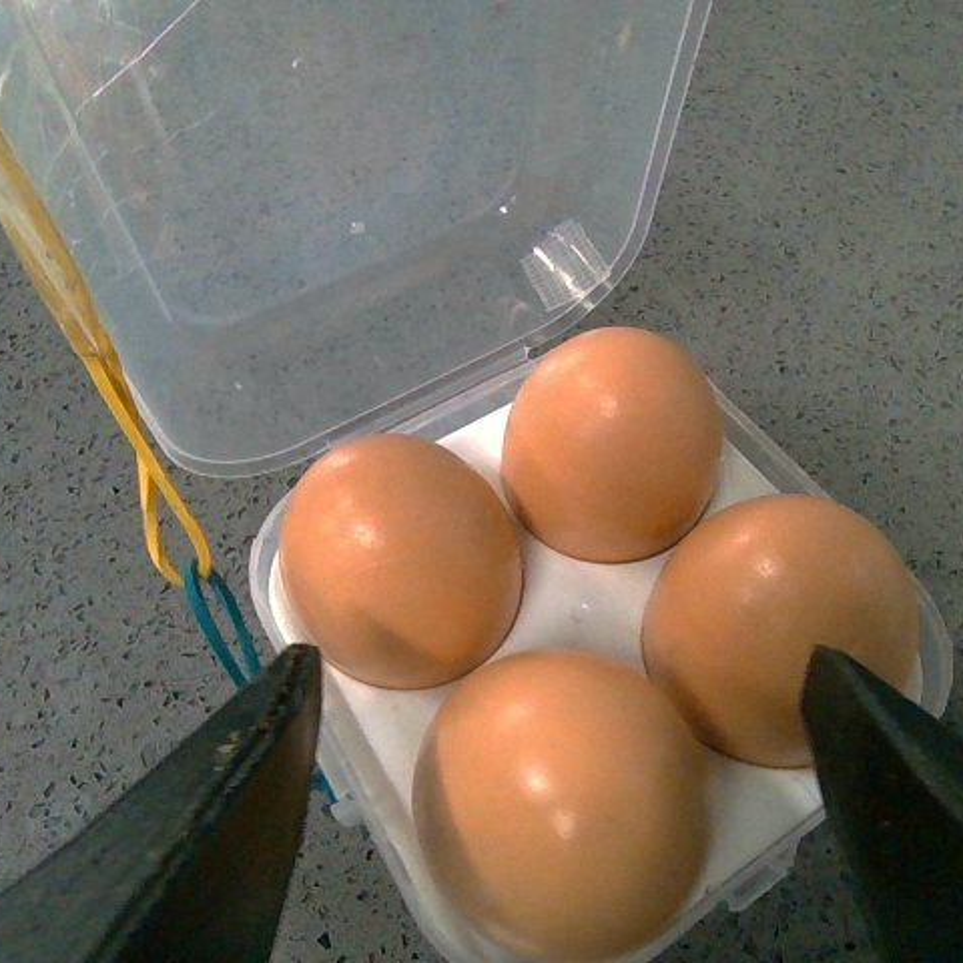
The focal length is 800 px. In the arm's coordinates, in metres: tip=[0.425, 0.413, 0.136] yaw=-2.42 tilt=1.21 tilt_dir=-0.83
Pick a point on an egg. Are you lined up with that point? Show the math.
Egg: at (614, 432)
Going straight down, the gripper lands at: (545, 704)
Gap right in the picture ≈ 0.014 m
Gap up in the picture ≈ 0.048 m
Picture right, in the arm's axes = (cos(yaw), sin(yaw)) = (cos(-2.42), sin(-2.42)) = (-0.751, -0.661)
Picture up, in the arm's axes = (-sin(yaw), cos(yaw)) = (0.661, -0.751)
Move = gap right * picture right + gap up * picture up = 0.014 * (-0.751, -0.661) + 0.048 * (0.661, -0.751) = (0.021, -0.045) m
Target = tip + move = (0.425, 0.413) + (0.021, -0.045) = (0.446, 0.368) m
Length of the move = sqrt(0.021^2 + (-0.045)^2) = 0.050 m
Lined up (within 0.02 m)? 0.050 >= 0.02, so no
